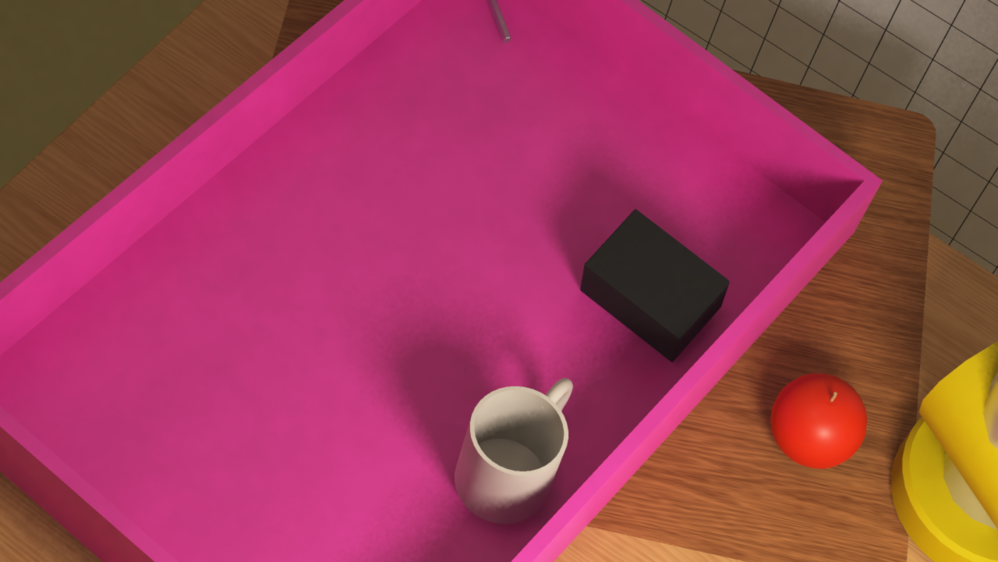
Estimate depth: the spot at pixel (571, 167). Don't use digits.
One hundred sixty-five centimetres
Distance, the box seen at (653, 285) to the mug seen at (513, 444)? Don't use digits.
Sixteen centimetres
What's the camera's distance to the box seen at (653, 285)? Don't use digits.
One hundred fifty-four centimetres
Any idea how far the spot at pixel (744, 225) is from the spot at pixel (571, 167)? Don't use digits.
Fourteen centimetres
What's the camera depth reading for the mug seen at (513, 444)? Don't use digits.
One hundred fifty-one centimetres
